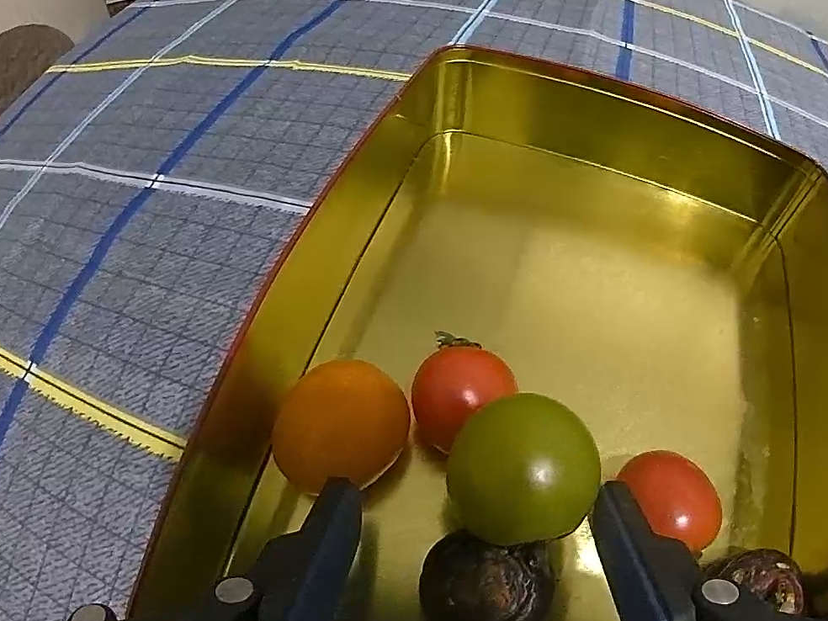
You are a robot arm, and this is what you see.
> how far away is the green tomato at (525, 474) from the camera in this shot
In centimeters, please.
10.1cm
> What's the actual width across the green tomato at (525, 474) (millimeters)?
34mm
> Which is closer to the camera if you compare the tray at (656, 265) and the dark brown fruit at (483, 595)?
the dark brown fruit
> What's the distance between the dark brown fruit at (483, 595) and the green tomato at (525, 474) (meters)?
0.037m
